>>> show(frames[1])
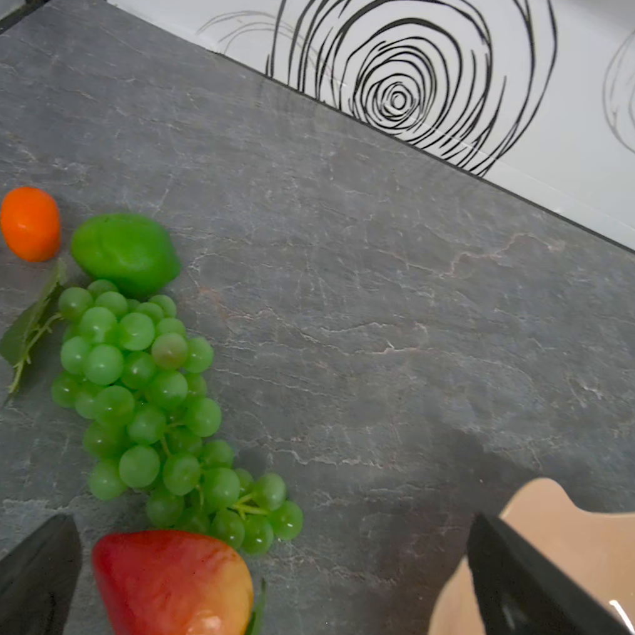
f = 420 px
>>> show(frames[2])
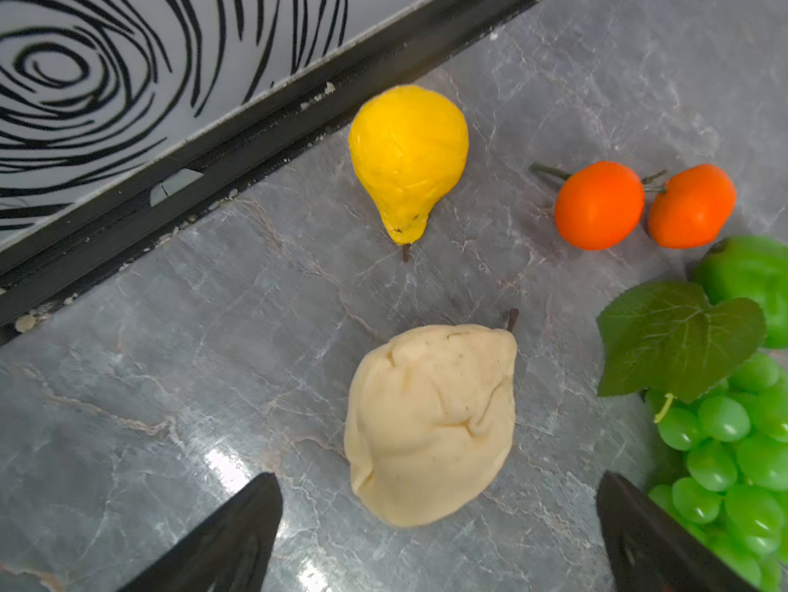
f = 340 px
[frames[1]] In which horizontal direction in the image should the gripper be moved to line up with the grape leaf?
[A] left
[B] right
A
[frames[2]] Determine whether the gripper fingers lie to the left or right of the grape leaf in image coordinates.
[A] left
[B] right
A
